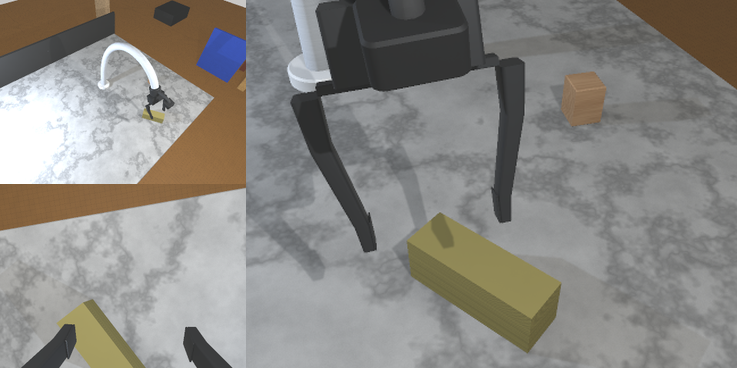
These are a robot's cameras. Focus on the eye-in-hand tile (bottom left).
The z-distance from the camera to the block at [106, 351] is 261 millimetres.
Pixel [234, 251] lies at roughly 300 millimetres from the camera.
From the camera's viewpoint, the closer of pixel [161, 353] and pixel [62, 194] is pixel [161, 353].
